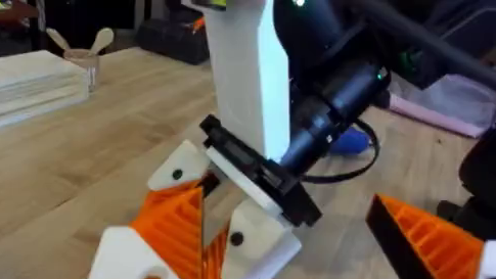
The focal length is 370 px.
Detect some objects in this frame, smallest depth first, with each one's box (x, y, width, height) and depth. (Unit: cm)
1. blue plastic object: [329, 128, 41, 27], 60.4 cm
2. wooden spoon: [46, 28, 25, 23], 61.6 cm
3. small wooden cup: [63, 49, 37, 43], 65.7 cm
4. wooden spoon: [89, 28, 26, 27], 65.7 cm

